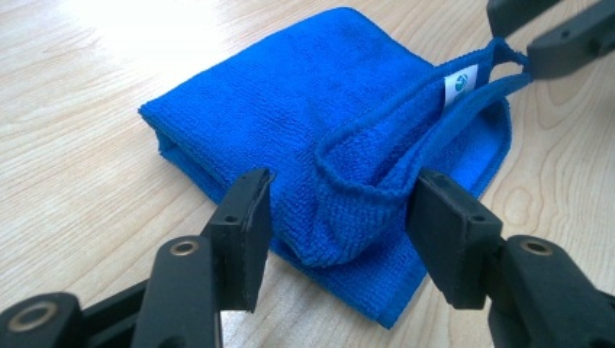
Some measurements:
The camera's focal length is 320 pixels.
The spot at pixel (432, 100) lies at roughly 127 mm from the camera.
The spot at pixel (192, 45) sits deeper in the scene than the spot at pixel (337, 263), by 117 mm.
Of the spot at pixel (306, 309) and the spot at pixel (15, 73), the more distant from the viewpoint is the spot at pixel (15, 73).
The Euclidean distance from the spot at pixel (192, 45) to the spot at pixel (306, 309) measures 185 mm.
